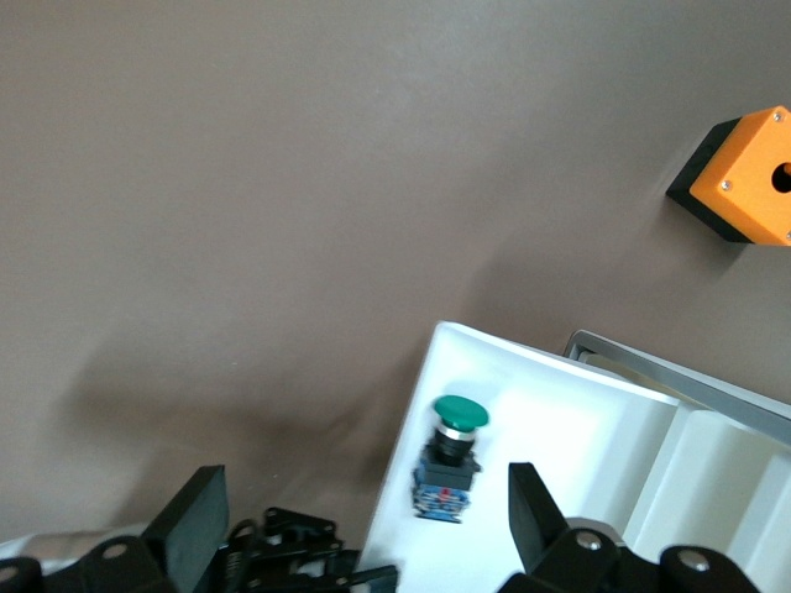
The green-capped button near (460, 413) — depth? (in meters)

0.309 meters.

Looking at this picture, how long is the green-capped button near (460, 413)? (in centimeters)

3.6 centimeters.

